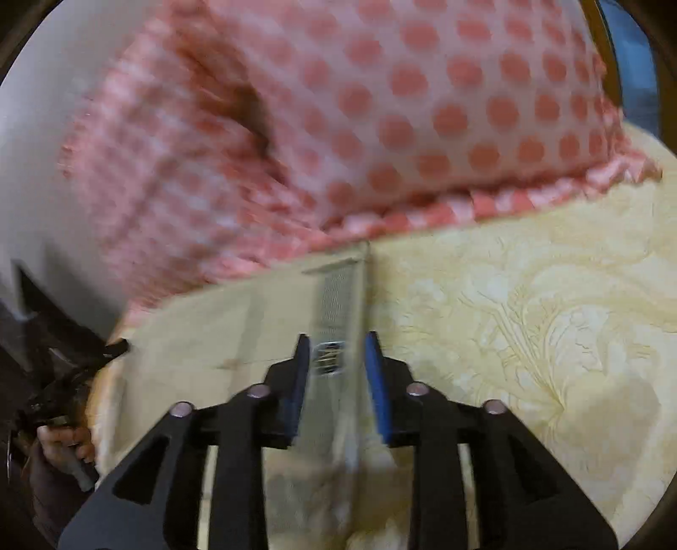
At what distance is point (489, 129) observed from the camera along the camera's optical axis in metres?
0.161

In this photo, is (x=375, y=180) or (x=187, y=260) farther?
(x=187, y=260)

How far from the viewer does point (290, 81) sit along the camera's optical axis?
0.186 m

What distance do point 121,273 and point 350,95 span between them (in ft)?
1.673

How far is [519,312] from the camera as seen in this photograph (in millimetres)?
132

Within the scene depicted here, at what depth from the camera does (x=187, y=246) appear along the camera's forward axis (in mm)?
322

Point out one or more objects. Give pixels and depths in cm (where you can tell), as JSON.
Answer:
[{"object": "wall", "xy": [26, 127]}, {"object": "bedspread", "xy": [529, 339], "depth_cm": 11.9}, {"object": "pants", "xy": [237, 322], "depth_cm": 23.4}]

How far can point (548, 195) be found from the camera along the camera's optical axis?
0.550 ft

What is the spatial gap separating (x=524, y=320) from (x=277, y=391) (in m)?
0.142

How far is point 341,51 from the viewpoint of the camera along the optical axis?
153mm

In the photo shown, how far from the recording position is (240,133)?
30.2cm

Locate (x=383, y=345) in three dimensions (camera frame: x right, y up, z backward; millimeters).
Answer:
(30, -46, -169)

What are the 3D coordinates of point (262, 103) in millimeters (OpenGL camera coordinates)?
(-89, 207, -253)

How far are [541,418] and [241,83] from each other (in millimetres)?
436

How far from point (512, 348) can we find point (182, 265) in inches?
15.74

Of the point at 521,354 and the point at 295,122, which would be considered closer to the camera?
the point at 521,354

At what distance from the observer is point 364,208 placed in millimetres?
250

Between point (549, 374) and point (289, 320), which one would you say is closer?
point (549, 374)
